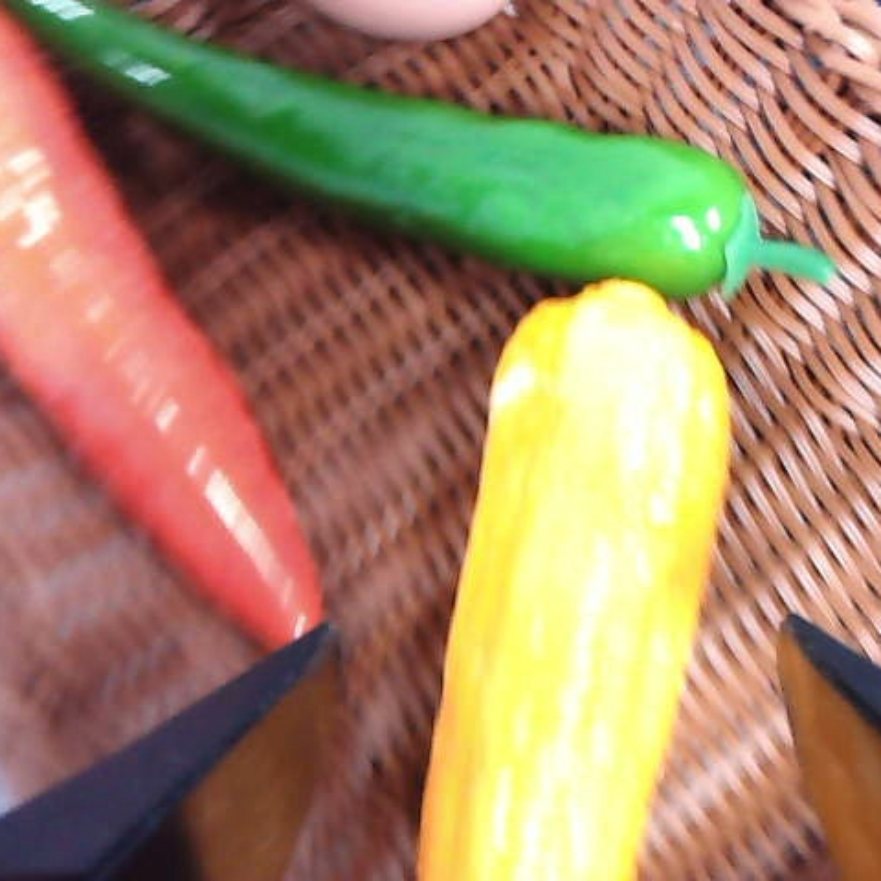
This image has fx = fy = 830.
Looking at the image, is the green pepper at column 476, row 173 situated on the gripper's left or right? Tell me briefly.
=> Left, as far as I can tell.
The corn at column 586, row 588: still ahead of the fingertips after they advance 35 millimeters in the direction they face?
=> Nope
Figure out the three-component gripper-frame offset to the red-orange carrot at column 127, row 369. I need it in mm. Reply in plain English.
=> About 86 millimeters to the left, 27 millimeters up and 54 millimeters forward.
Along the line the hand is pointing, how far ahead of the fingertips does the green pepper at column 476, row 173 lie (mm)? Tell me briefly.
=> 79 millimeters.
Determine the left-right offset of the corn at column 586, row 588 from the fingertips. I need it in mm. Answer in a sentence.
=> It's 3 millimeters to the right.
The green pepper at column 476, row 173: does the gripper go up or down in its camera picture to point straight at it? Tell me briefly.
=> Direction: up.
